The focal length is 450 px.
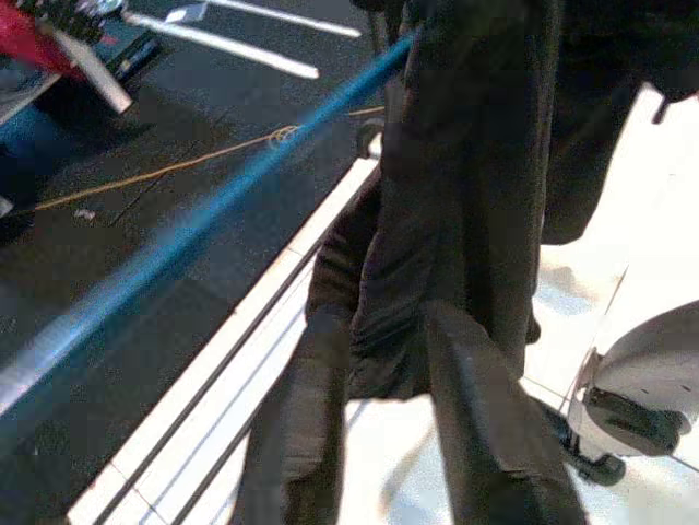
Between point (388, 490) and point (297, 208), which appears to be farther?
point (297, 208)

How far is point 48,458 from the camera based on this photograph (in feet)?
2.72

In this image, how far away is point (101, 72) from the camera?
4.038ft

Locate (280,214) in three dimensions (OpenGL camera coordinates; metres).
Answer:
(-0.170, 0.111, -1.031)

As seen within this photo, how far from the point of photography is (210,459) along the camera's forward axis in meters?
0.80

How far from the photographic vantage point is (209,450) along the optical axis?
806 mm

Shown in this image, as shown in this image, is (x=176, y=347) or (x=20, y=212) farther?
(x=20, y=212)

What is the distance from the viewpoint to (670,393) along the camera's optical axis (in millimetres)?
391

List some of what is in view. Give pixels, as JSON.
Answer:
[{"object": "garment", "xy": [481, 164]}]

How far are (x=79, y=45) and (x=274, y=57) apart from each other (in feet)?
1.69

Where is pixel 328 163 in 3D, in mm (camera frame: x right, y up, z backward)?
(-61, 243, -1086)

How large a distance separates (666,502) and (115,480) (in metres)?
0.91

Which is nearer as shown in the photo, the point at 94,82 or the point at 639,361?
the point at 639,361

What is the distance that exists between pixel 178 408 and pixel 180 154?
26.68 inches

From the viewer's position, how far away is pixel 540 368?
2.624 feet

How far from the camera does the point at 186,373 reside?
0.88m

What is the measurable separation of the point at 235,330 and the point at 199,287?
14.0cm

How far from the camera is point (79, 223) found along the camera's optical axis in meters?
1.13
